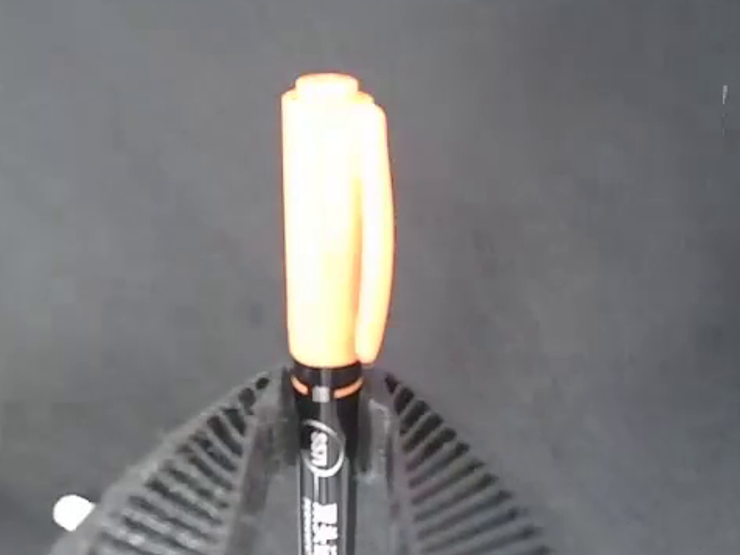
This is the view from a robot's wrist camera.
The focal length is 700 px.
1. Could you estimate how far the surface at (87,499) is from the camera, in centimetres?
24.8
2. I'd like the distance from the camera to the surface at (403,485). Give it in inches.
3.9
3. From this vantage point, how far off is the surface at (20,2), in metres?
0.232
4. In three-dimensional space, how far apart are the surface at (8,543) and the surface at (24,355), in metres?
0.072
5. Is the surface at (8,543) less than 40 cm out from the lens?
yes
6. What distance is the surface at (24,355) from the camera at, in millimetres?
247
